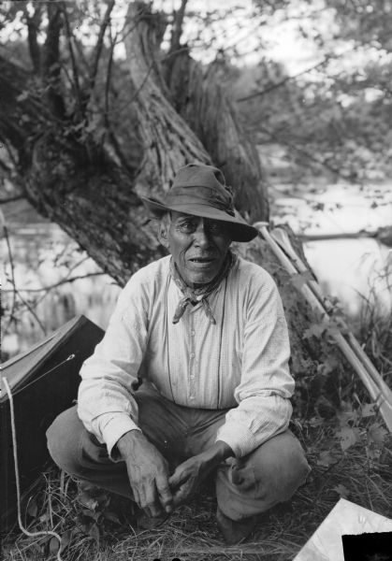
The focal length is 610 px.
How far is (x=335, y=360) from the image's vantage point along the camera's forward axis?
3.49 metres

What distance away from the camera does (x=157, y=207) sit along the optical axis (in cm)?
250

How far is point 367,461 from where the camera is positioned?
115 inches

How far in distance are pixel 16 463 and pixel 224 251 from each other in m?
1.35

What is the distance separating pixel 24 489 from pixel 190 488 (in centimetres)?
103

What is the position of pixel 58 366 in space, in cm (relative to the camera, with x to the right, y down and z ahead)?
(-66, 41, 291)

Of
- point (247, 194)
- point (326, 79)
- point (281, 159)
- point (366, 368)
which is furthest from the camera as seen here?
point (281, 159)

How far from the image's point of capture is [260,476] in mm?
2363

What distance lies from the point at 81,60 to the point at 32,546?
12.1 feet

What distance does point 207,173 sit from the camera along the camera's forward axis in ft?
8.16

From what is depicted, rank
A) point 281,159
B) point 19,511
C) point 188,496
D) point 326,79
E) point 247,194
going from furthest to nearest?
point 281,159
point 326,79
point 247,194
point 19,511
point 188,496

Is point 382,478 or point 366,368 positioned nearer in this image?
point 382,478

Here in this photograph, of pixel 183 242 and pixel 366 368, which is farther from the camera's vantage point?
pixel 366 368

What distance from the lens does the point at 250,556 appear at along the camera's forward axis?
2422 millimetres

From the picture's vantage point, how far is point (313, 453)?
298cm

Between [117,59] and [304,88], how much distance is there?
6.44 ft

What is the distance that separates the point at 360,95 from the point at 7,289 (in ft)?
12.5

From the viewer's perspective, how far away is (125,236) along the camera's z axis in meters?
4.18

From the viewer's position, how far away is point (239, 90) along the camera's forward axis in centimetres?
751

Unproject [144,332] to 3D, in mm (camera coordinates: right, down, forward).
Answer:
(-219, 221, 2588)

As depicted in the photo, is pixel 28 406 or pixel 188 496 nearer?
pixel 188 496

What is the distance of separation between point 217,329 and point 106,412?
0.57 meters

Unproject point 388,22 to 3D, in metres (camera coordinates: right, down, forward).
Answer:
(1.87, -2.50, 5.91)
